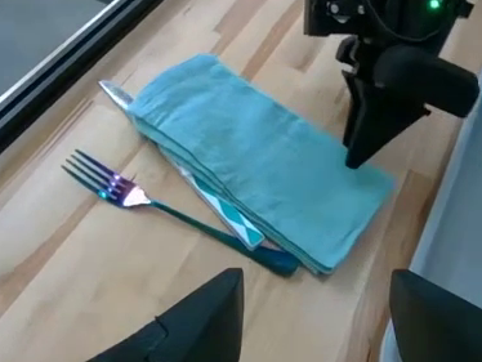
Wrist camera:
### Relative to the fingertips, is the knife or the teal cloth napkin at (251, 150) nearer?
The knife

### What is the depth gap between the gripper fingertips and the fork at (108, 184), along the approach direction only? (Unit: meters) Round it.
0.24 m

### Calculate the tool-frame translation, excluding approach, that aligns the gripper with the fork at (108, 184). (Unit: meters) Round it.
Left 0.16 m, down 0.04 m

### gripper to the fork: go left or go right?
Left

